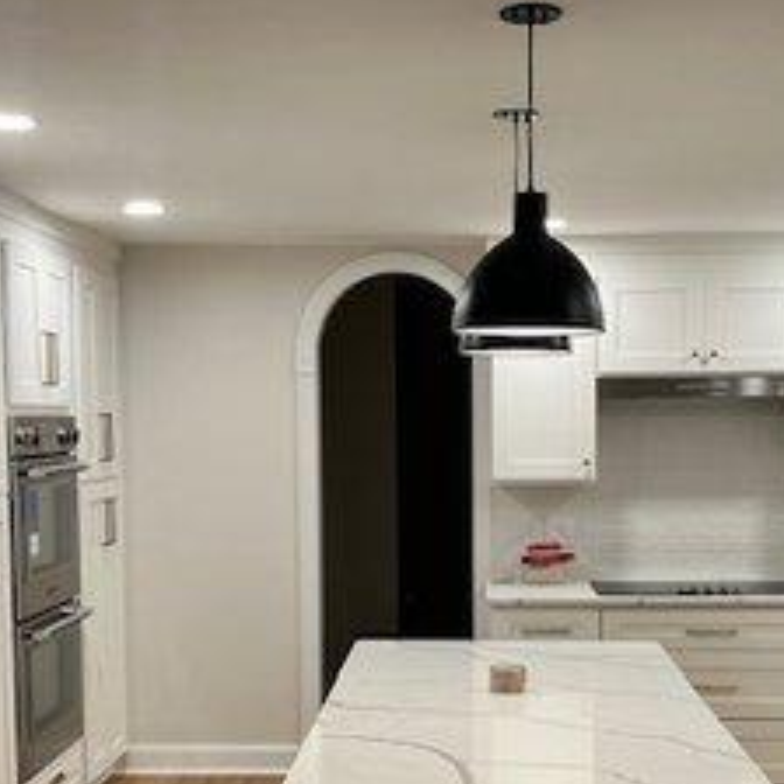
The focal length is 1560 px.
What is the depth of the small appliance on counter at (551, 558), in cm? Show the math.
Edges: (519, 561), (577, 561)
True size ≈ 24.3 cm
Size in the image = 577 − 519 = 58 px
Distance from the camera = focal length × true size / size in the image = 1560 × 24.3 / 58 = 653.6 cm
